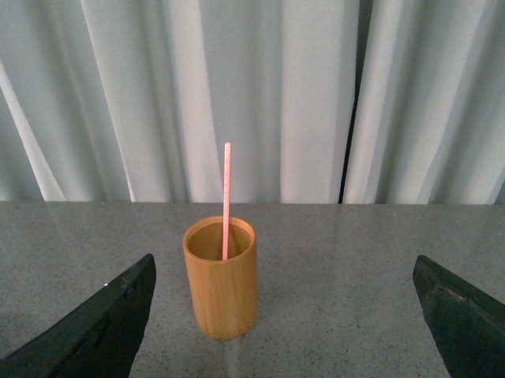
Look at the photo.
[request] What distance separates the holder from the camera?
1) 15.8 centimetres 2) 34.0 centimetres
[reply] 2)
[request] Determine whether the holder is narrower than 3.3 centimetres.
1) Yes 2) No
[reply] 2)
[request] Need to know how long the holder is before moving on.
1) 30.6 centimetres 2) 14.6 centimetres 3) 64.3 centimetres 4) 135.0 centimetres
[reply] 2)
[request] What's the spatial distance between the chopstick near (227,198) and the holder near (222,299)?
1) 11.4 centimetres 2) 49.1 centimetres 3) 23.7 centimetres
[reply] 1)
